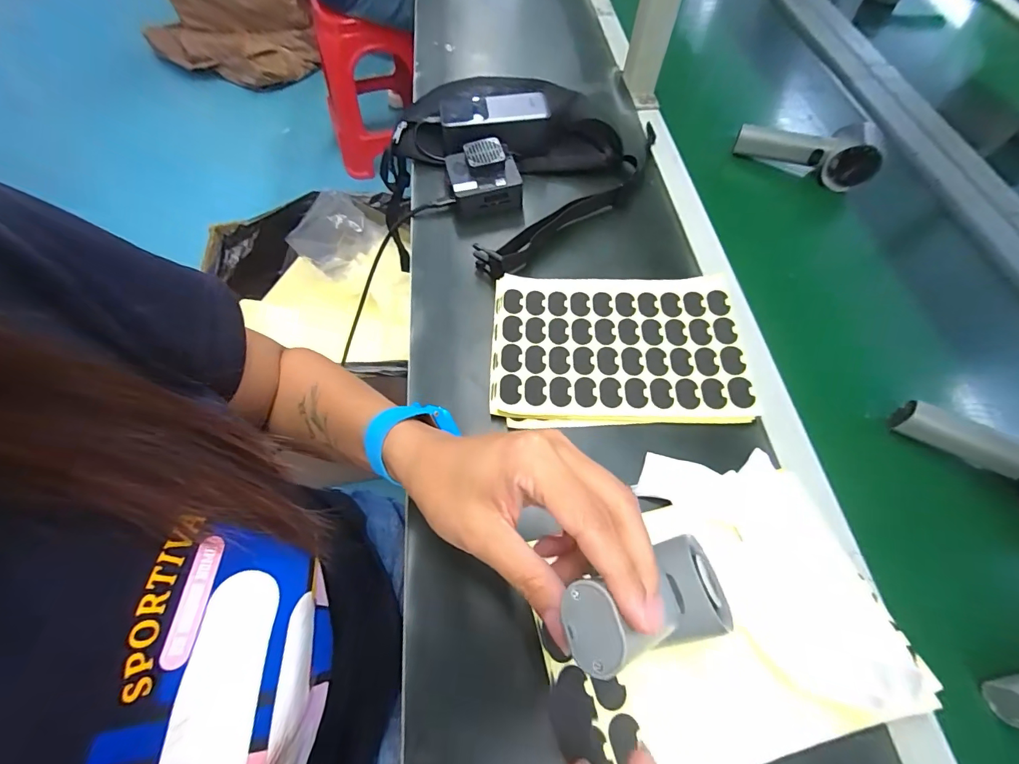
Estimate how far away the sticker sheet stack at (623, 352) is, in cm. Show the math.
Edges: (490, 350), (743, 350)
Physical span ≈ 23.4 cm
Span in the image = 743 − 490 = 253 px
Focal length ≈ 430 px
Distance from the camera = focal length × physical span / span in the image = 430 × 23.4 / 253 = 39.8 cm
